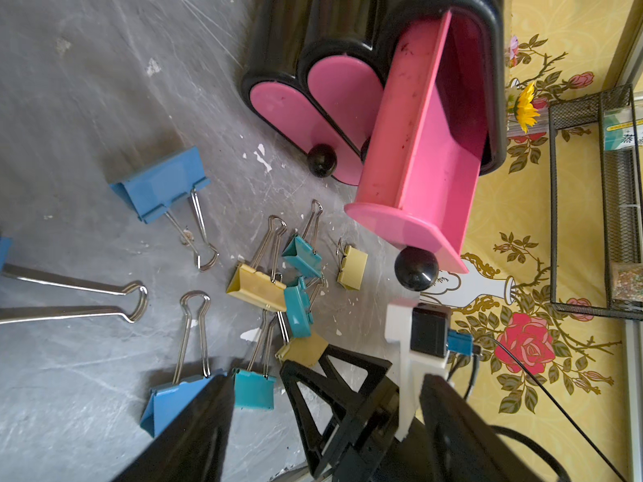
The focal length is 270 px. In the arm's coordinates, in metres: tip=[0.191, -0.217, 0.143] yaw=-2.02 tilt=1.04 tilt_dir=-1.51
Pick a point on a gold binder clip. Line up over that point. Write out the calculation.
Gold binder clip: pixel (257, 288)
Where the gripper would land: (142, 318)
Offset right in the image ~ 0.085 m
Offset up in the image ~ 0.004 m
Image right, in the arm's axes = (cos(yaw), sin(yaw)) = (cos(-2.02), sin(-2.02)) = (-0.434, -0.901)
Image up, in the arm's axes = (-sin(yaw), cos(yaw)) = (0.901, -0.434)
Move = offset right * image right + offset up * image up = 0.085 * (-0.434, -0.901) + 0.004 * (0.901, -0.434) = (-0.033, -0.078) m
Target = tip + move = (0.191, -0.217) + (-0.033, -0.078) = (0.158, -0.295) m
Distance to move = sqrt((-0.033)**2 + (-0.078)**2) = 0.085 m
Lined up before the move (within 0.02 m)? 0.085 >= 0.02, so no
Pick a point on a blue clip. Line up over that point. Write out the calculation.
Blue clip: pixel (301, 256)
Where the gripper would land: (142, 318)
Offset right in the image ~ 0.140 m
Offset up in the image ~ 0.025 m
Image right, in the arm's axes = (cos(yaw), sin(yaw)) = (cos(-2.02), sin(-2.02)) = (-0.434, -0.901)
Image up, in the arm's axes = (-sin(yaw), cos(yaw)) = (0.901, -0.434)
Move = offset right * image right + offset up * image up = 0.140 * (-0.434, -0.901) + 0.025 * (0.901, -0.434) = (-0.038, -0.137) m
Target = tip + move = (0.191, -0.217) + (-0.038, -0.137) = (0.153, -0.354) m
Distance to move = sqrt((-0.038)**2 + (-0.137)**2) = 0.142 m
Lined up before the move (within 0.02 m)? 0.142 >= 0.02, so no
